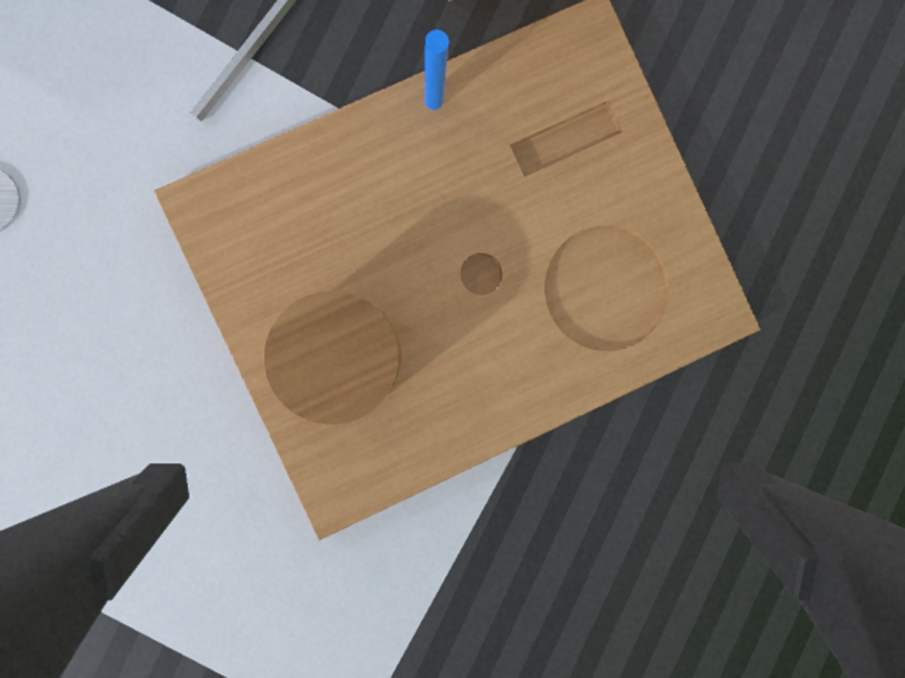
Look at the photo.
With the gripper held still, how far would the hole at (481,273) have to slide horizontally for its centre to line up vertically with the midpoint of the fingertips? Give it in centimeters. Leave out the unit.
5.6
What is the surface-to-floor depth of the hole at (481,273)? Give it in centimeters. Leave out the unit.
0.6
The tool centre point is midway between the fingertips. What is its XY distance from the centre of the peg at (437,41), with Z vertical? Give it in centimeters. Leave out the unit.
11.9
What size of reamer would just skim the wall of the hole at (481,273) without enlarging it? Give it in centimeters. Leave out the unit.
1.6
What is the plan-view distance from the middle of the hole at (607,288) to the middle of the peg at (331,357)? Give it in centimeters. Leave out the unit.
10.3
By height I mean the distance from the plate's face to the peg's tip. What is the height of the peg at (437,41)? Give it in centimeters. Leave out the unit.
4.5
